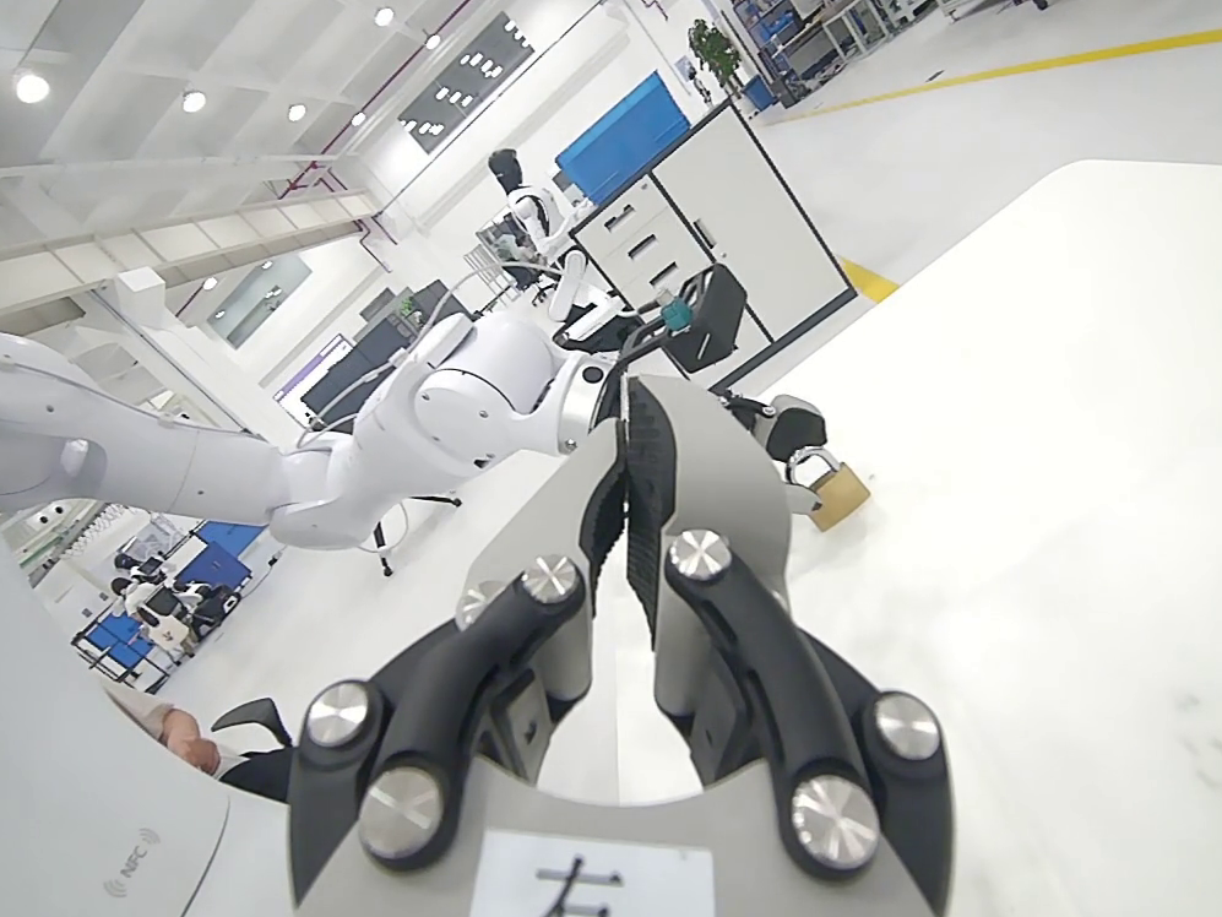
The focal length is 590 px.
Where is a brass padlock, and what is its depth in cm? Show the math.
Location: (841, 493)
Opposite edges: (799, 450), (847, 515)
Apparent size = √((847 − 799)² + (515 − 450)²) = 81 px
Actual size ≈ 5.7 cm
Distance from the camera = focal length × actual size ÷ apparent size = 590 × 5.7 ÷ 81 = 41.5 cm
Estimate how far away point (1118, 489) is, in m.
0.290
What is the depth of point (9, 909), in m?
0.247
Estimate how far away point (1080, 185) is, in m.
0.491
